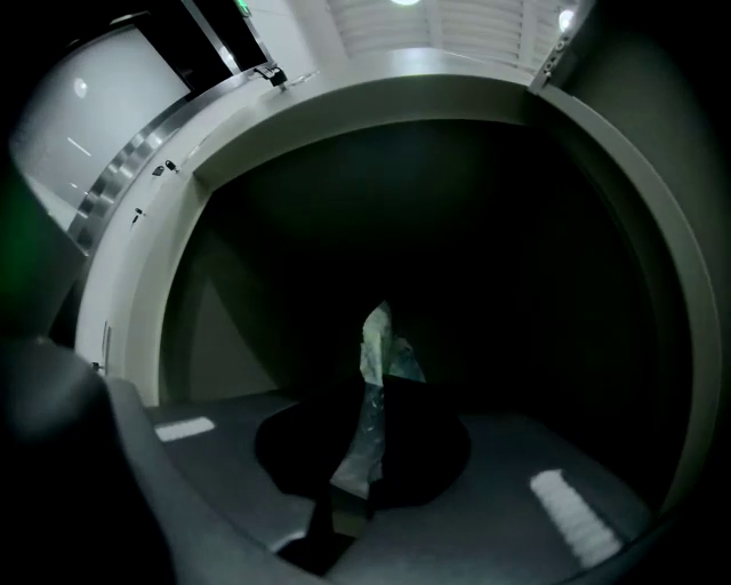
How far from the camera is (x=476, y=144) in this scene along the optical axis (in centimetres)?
7.2

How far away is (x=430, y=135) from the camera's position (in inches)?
2.85

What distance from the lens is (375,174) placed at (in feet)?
0.328

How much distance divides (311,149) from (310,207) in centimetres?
4.8

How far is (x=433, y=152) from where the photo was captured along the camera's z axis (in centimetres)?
8.2

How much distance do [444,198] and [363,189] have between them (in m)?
0.060

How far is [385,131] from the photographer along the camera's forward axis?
7.4 centimetres

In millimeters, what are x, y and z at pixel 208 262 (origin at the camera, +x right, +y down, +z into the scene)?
(-143, -25, 122)

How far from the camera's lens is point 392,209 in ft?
0.420

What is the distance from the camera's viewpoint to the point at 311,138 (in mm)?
77

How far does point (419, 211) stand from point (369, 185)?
45mm

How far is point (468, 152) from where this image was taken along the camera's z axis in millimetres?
78

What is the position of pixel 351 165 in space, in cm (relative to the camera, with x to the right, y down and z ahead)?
(-1.0, -7.8, 9.4)

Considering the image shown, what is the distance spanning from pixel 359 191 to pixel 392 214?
1.32 inches

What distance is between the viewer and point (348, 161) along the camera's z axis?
0.092 meters

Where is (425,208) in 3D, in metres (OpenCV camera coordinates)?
(0.045, -0.064, 0.124)
